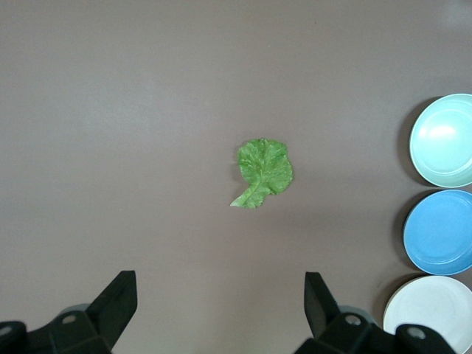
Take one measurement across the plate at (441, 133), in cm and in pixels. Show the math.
Real span ≈ 18.6 cm
Edges: (440, 98), (440, 186)
Span in the image = 186 - 98 = 88 px
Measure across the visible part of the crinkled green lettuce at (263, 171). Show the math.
Real span ≈ 14.1 cm
Edges: (259, 205), (268, 140)
Span in the image = √((268 - 259)² + (205 - 140)²) = 66 px
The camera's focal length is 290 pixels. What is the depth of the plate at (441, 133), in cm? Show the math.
Distance from the camera = focal length × real span / span in the image = 290 × 18.6 / 88 = 61.3 cm
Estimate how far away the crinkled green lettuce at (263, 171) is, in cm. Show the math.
Distance from the camera = focal length × real span / span in the image = 290 × 14.1 / 66 = 62.0 cm
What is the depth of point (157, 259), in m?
0.64
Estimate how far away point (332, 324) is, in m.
0.10
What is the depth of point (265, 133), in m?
0.61
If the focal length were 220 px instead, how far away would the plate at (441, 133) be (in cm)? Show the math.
Distance from the camera = focal length × real span / span in the image = 220 × 18.6 / 88 = 46.5 cm
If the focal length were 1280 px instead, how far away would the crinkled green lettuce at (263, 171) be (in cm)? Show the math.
Distance from the camera = focal length × real span / span in the image = 1280 × 14.1 / 66 = 273.5 cm
